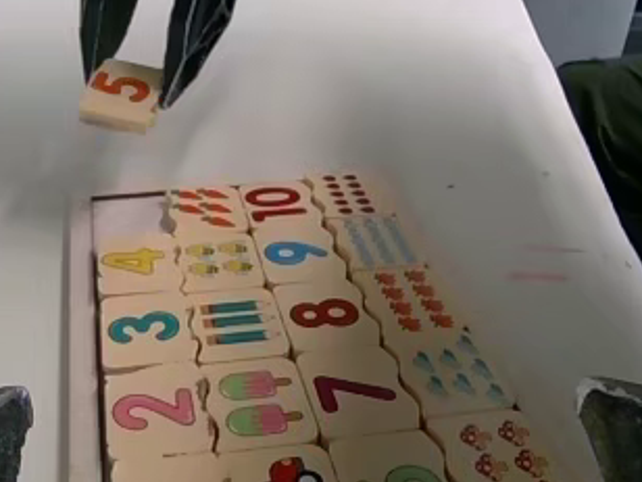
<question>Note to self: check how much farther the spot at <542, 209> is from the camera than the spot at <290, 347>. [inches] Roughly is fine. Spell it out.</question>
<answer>four inches</answer>
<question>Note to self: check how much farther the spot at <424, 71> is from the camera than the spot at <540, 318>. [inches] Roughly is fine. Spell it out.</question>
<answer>seven inches</answer>
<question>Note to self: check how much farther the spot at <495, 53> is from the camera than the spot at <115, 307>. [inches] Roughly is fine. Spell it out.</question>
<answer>nine inches</answer>
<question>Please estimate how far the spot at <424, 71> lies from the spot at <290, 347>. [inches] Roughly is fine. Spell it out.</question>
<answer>ten inches</answer>
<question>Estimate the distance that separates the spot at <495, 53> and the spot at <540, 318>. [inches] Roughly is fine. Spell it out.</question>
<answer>ten inches</answer>
